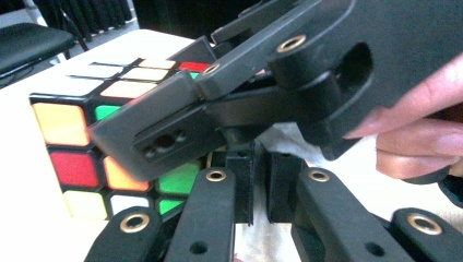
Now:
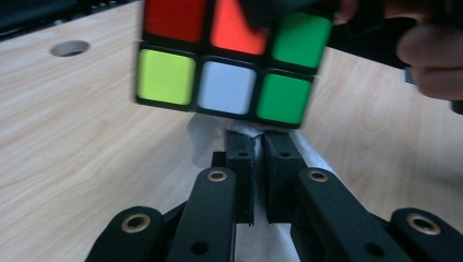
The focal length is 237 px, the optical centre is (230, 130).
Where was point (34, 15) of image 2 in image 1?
[32, 53]
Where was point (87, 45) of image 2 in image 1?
hidden
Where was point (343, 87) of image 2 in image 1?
hidden
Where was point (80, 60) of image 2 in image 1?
hidden
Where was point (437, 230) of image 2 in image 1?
on the gripper
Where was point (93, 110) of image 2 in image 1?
hidden
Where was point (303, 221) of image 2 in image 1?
on the gripper
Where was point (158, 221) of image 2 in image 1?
on the gripper
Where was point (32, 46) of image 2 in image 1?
[12, 97]
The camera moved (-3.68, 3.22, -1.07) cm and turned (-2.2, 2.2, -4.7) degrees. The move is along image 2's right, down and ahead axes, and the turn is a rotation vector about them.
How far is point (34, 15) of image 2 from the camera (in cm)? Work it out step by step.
In image 1: (32, 53)
Lens distortion: small
With the camera's turn undone = (32, 53) rotated by (2.2, -2.2, 4.7) degrees = (21, 23)
Parallax in x = 21 - 34 = -13 px
Pixels from centre = 21 - 230 = -209 px
Depth = (focal length × move right - pixels from centre × move ahead) / parallax = (237 × (-3.68) - (-209) × (-1.07)) / (-13) = (-872.16 - 223.63) / (-13) = -1095.79 / (-13) = 84.3 cm
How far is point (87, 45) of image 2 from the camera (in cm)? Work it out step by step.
In image 1: hidden, so can't triangulate
Estimated depth ≈ 34.4 cm
